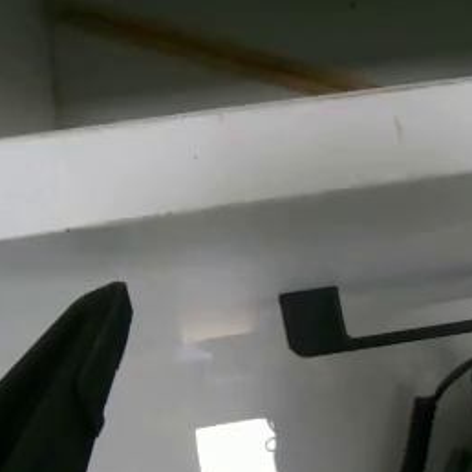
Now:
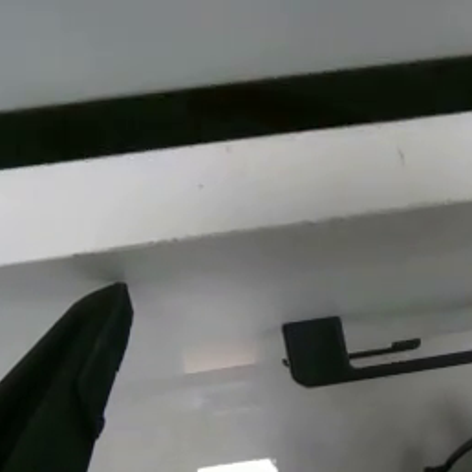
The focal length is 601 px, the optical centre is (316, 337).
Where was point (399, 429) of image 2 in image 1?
[391, 364]
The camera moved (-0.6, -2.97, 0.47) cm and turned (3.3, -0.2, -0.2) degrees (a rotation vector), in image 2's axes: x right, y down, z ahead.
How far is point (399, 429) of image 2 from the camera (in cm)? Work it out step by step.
Match in image 1: (391, 364)
Lens distortion: small
Corrected for the turn = (391, 364) rotated by (-3.3, 0.2, 0.2) degrees = (393, 399)
Parallax in y = 399 − 429 = -30 px
Pixels from centre = 399 − 337 = 62 px
Depth = (focal length × move down − pixels from centre × move ahead) ÷ parallax = (601 × (-2.97) − 62 × 0.47) ÷ (-30) = (-1784.97 − 29.14) ÷ (-30) = -1814.11 ÷ (-30) = 60.5 cm
